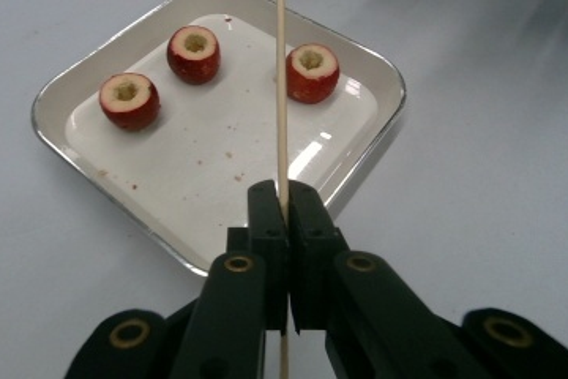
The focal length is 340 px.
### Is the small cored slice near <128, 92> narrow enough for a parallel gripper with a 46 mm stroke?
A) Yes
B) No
A)

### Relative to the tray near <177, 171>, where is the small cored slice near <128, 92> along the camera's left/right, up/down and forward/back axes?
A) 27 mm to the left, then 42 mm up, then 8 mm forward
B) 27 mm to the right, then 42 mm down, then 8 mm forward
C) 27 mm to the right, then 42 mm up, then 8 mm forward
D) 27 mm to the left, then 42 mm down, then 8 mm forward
A)

